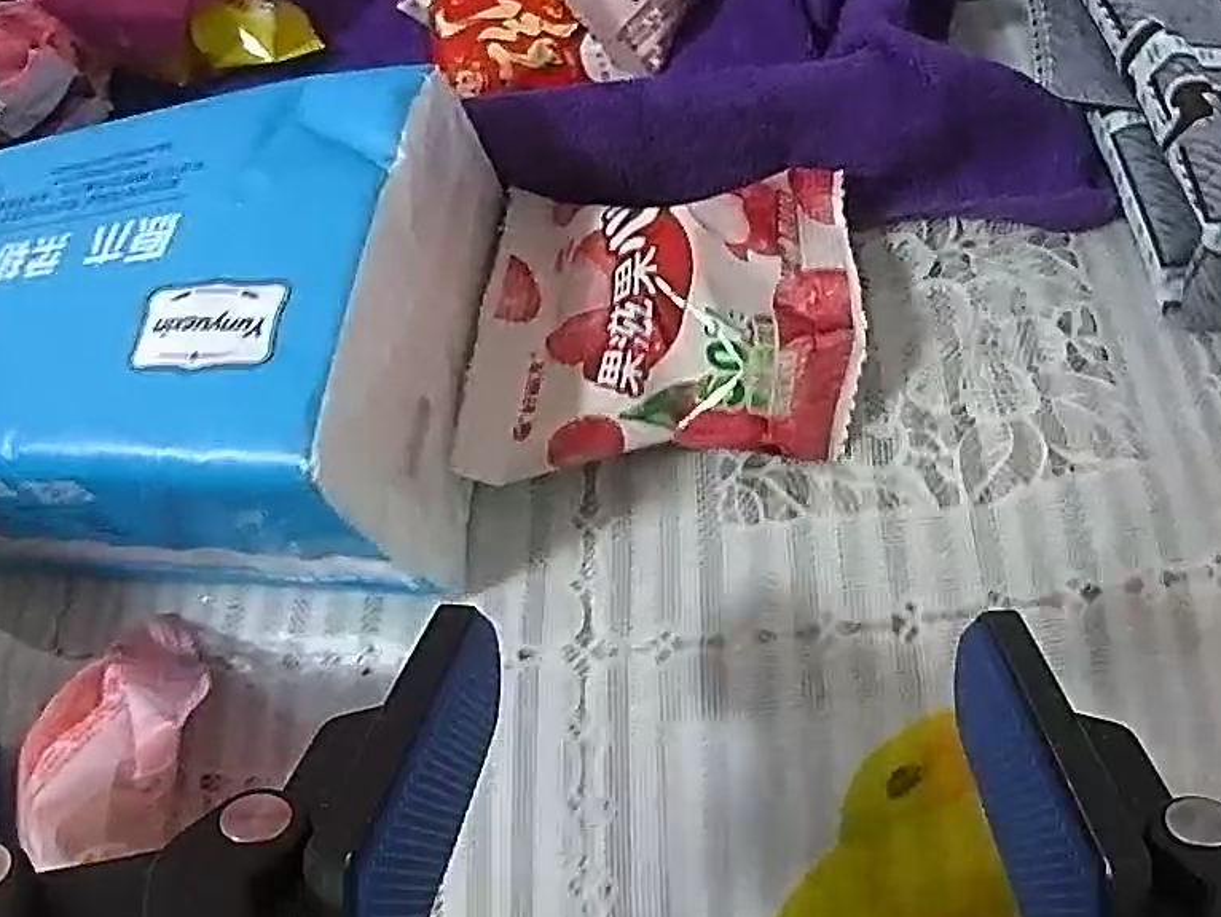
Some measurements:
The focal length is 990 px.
Prompt: If the strawberry packet near (711, 324) and the tissue pack were packed in a box in reverse order from how the photo shows them, which side would the tissue pack be on, right or left?
Response: right

Prompt: Coming at the tissue pack from the side opposite the strawberry packet near (711, 324): is that the left or right in the camera image?
Response: left

Prompt: After turning the picture upside down, would the tissue pack end up nearer the top edge than the pale pink packet near (101, 750)?
Response: no

